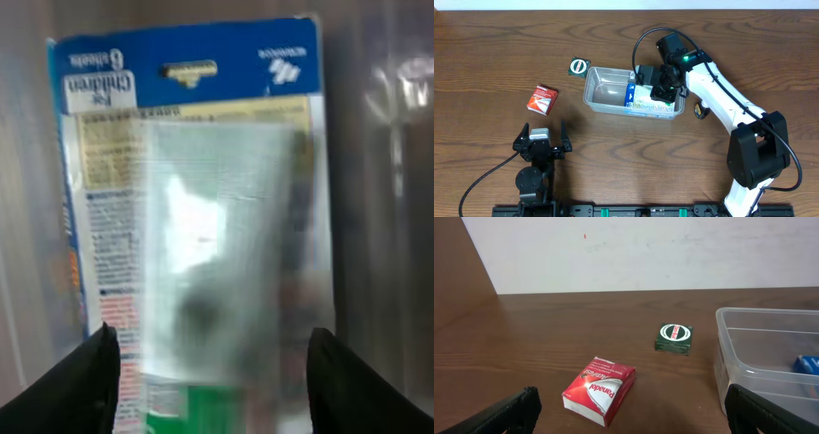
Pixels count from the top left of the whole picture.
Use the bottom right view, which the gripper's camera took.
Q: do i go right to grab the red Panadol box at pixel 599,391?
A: No.
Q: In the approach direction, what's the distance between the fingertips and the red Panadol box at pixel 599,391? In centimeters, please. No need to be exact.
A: 12 cm.
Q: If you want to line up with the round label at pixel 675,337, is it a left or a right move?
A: Right.
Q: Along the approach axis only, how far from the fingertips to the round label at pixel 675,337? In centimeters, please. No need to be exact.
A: 24 cm.
